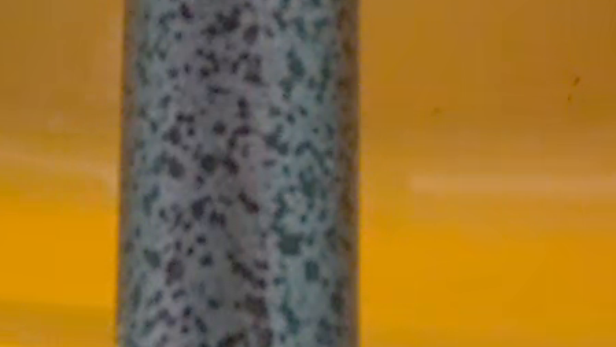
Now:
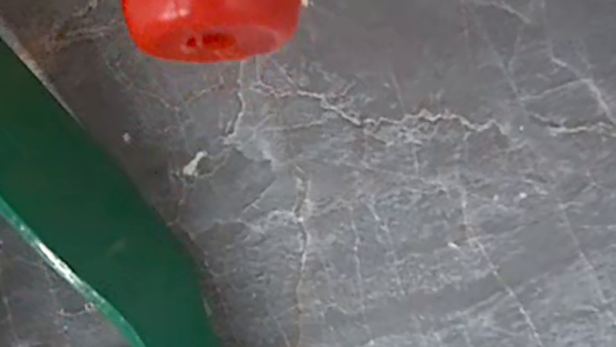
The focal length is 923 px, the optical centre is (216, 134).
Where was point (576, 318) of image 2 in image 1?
out of view
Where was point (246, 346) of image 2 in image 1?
out of view
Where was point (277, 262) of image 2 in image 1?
out of view
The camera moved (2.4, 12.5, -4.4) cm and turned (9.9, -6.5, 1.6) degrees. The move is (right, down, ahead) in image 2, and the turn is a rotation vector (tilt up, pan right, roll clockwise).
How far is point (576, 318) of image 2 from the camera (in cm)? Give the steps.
Same point in image 1: out of view, so can't triangulate
Estimated depth ≈ 20.5 cm
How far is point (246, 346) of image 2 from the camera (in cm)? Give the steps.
Same point in image 1: out of view, so can't triangulate
Estimated depth ≈ 23.0 cm
